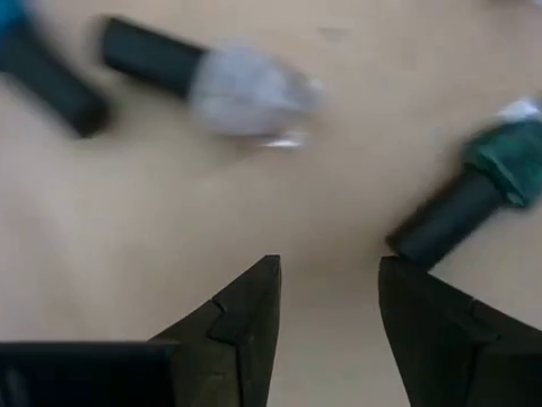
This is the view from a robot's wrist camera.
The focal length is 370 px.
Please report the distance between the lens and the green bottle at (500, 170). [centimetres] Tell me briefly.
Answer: 9.4 cm.
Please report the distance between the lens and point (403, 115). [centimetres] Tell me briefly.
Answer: 11.0 cm.
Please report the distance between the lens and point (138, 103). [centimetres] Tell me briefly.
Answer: 10.9 cm.
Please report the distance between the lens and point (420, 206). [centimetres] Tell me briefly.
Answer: 11.2 cm.
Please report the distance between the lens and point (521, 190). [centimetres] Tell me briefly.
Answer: 9.5 cm.
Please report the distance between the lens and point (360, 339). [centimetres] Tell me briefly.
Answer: 11.3 cm.
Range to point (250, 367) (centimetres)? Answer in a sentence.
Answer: I'd estimate 6.6 cm.
